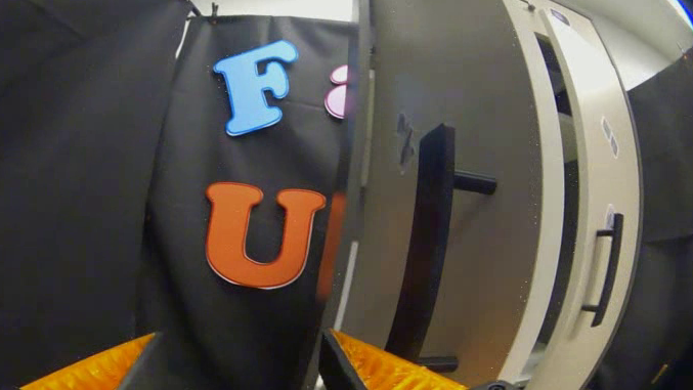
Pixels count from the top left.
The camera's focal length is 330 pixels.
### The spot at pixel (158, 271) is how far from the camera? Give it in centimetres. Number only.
70.0

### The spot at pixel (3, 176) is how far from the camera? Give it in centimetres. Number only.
29.4

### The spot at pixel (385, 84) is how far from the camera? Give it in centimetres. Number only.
32.6

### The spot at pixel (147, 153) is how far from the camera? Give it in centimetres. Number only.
69.6

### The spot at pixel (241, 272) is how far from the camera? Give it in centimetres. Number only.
76.8

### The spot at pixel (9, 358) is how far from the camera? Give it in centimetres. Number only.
25.4

